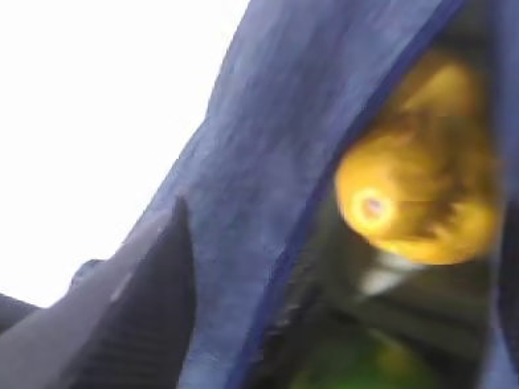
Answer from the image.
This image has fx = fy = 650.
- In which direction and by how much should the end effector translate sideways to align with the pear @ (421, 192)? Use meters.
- Laterally, the pear @ (421, 192) lies away from the gripper tips by 0.022 meters to the right.
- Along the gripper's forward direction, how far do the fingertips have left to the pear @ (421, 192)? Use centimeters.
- In the pointing direction, the distance still to close between the jaws and the pear @ (421, 192) is 5.2 centimeters.
